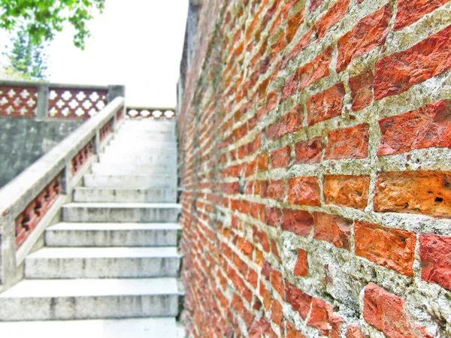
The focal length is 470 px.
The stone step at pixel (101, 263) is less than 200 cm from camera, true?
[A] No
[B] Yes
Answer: [A]
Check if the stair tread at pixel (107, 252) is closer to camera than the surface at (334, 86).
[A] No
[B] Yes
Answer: [A]
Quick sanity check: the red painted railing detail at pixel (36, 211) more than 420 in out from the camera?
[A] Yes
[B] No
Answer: [B]
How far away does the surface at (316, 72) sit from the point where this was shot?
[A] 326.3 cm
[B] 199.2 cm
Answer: [B]
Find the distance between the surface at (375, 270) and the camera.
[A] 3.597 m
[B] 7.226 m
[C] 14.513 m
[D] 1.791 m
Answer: [D]
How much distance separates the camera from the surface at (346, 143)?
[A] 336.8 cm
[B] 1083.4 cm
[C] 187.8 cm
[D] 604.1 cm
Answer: [C]
